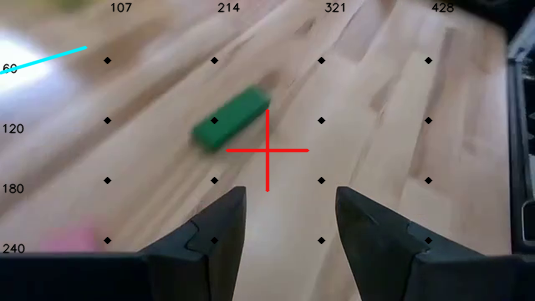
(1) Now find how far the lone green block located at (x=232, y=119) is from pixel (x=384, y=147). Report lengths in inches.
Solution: Just about 5.8 inches.
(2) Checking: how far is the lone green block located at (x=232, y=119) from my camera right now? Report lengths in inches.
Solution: It's 8.8 inches away.
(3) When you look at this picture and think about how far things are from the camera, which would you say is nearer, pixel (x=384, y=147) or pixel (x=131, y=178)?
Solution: The nearer one is pixel (x=131, y=178).
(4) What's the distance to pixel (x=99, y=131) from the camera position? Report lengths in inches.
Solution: The depth is 8.2 inches.
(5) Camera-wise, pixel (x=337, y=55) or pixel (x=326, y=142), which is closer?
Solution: Pixel (x=326, y=142) is in front.
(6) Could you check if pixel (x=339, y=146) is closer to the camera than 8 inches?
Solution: no
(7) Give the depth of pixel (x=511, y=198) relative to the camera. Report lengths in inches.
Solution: I'd estimate 9.9 inches.
